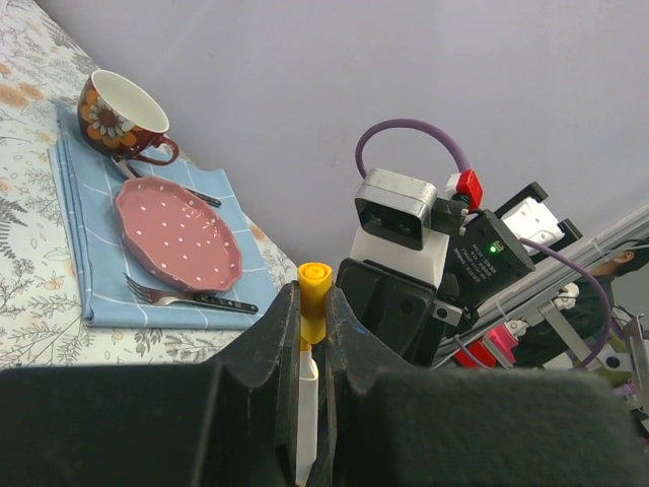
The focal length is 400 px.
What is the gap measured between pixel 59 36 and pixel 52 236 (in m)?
0.46

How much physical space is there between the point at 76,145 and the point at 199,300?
0.26 meters

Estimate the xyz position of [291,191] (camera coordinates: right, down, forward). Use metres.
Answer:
(-0.049, -0.110, 0.785)

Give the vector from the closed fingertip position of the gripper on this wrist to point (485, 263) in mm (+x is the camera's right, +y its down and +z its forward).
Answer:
(120, -7, 130)

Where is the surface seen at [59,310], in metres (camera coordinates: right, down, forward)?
(-0.235, 0.058, 0.360)

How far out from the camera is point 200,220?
61.1 cm

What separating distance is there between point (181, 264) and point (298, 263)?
35.7 cm

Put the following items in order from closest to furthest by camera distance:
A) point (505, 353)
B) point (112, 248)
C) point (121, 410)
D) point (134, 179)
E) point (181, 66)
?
point (121, 410) < point (112, 248) < point (134, 179) < point (181, 66) < point (505, 353)

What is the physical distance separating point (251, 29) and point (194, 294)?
1.577 feet

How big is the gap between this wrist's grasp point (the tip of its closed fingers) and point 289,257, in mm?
691

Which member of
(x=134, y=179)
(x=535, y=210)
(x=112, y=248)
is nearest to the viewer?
(x=112, y=248)

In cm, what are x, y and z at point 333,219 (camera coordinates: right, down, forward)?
(3.3, -5.5, 79.8)

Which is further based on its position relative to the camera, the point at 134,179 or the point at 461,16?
the point at 461,16

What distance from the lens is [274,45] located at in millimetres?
693

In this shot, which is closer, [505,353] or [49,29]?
[49,29]

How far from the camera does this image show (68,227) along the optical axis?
0.43m

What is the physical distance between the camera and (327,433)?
0.21 metres

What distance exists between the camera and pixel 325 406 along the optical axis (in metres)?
0.21

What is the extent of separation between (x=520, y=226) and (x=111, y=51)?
762mm

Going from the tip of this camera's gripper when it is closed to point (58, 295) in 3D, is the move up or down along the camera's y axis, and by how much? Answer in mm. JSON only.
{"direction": "down", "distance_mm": 27}

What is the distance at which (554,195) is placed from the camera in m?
0.72

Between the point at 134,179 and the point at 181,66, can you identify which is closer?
the point at 134,179

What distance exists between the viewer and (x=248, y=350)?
0.09m

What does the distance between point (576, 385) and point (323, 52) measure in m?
0.74

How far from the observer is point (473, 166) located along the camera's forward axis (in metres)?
0.72

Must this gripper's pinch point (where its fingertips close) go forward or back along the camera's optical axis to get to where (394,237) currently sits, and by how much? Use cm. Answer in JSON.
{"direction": "forward", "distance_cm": 9.0}

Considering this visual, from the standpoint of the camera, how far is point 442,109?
0.69 m
